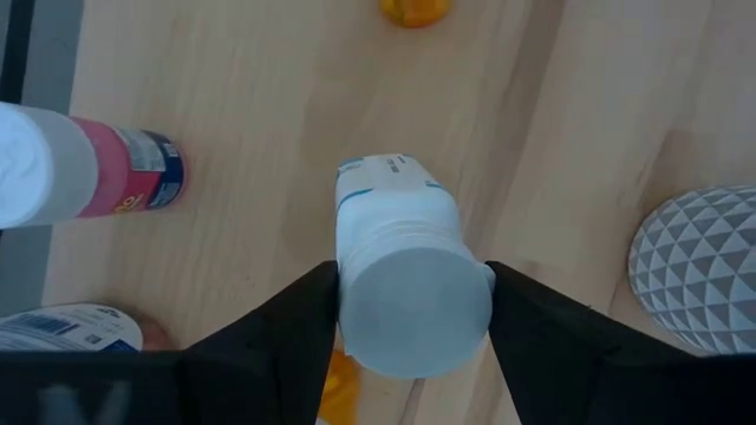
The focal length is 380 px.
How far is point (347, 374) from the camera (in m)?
0.184
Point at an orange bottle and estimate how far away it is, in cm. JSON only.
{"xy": [339, 400], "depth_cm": 17.6}
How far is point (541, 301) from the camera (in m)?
0.079
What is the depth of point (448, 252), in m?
0.092
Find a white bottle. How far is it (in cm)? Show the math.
Pixel: (414, 278)
Opposite edges: (339, 268), (480, 263)
Apparent size = √((480 - 339)² + (268 - 263)²) = 141 px
Real size ≈ 3.6 cm
Distance from the camera = focal length · real size / apparent size = 380 · 3.6 / 141 = 9.7 cm
